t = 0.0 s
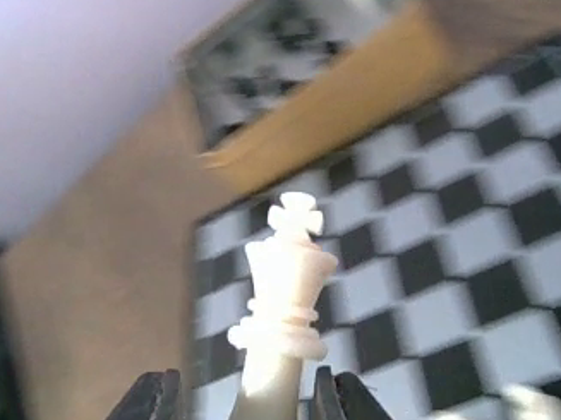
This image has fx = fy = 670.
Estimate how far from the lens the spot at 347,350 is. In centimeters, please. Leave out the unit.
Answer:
34.8
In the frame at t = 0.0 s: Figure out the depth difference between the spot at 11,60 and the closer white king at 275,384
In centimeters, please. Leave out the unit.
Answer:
58.4
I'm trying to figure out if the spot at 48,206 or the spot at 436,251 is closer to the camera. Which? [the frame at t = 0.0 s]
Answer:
spot at 436,251
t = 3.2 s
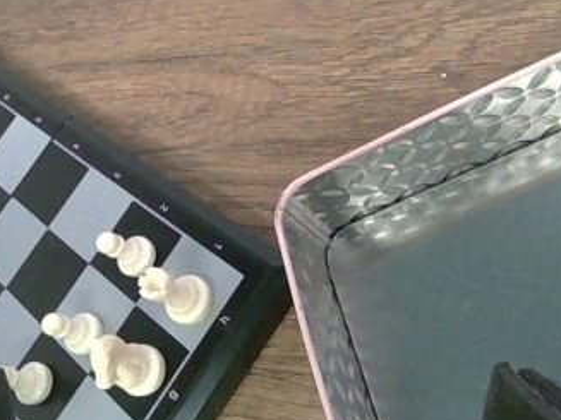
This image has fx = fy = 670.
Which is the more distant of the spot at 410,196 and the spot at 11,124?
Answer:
spot at 11,124
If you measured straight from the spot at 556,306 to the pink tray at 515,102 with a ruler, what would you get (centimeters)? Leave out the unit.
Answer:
6.3
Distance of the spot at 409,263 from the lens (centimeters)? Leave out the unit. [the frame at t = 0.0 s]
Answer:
35.9
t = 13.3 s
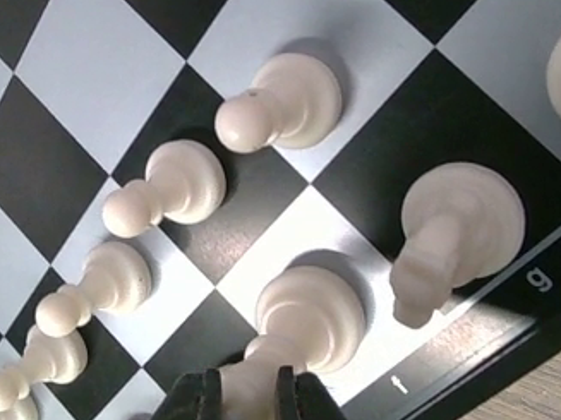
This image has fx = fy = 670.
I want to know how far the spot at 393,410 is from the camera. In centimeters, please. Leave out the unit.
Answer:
12.4
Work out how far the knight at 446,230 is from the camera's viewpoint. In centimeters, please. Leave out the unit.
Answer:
8.2
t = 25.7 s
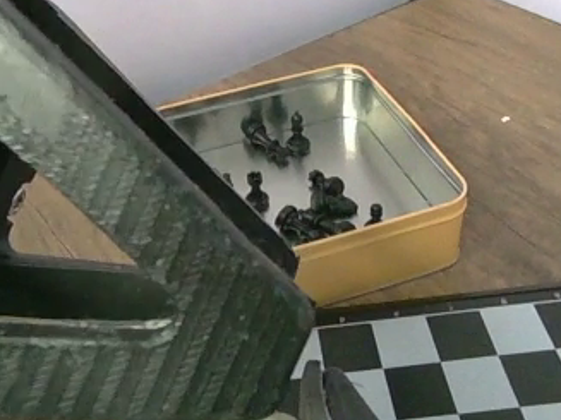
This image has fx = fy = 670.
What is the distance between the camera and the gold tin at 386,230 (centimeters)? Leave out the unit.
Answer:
40.4
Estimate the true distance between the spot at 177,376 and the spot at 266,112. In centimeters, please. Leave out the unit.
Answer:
47.9
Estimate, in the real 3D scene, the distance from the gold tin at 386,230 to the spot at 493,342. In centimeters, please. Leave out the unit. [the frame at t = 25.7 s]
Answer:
8.5
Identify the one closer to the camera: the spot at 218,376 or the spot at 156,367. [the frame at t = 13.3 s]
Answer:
spot at 218,376
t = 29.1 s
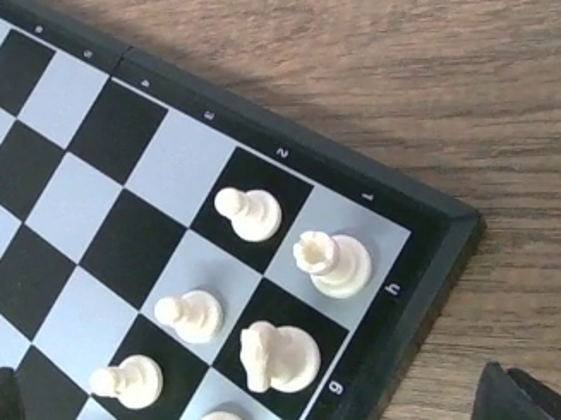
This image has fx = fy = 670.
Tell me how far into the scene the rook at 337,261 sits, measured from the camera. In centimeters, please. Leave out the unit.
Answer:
17.3
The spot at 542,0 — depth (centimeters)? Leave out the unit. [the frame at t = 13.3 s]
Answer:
9.2
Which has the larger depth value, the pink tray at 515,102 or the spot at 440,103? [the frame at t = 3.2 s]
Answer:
spot at 440,103
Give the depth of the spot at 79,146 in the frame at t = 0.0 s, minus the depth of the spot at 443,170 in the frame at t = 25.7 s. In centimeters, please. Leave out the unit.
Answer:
29.4
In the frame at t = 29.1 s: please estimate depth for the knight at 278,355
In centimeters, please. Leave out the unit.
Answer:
17.7
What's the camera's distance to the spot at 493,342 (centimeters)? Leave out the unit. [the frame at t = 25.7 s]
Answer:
38.4
